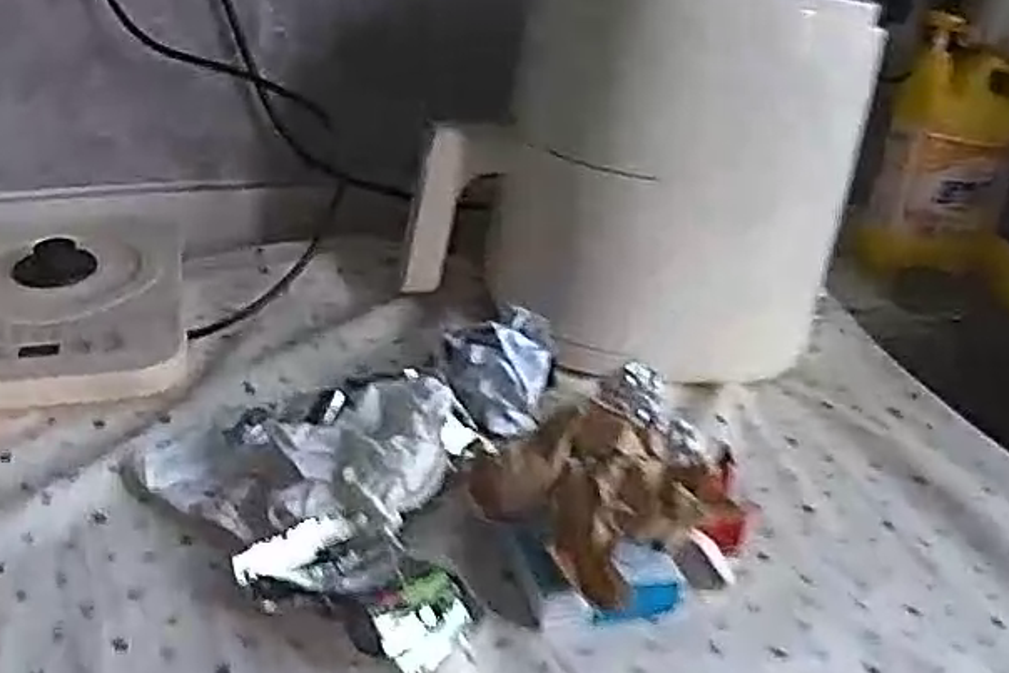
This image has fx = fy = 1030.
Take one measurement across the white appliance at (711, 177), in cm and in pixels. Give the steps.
Actual size ≈ 20.9 cm
Opposite edges: (512, 122), (840, 214)
Size in pixels = sqrt((840 - 512)^2 + (214 - 122)^2) = 341 px
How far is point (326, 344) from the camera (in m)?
0.600
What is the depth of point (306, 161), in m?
0.708
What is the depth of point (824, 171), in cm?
59.5
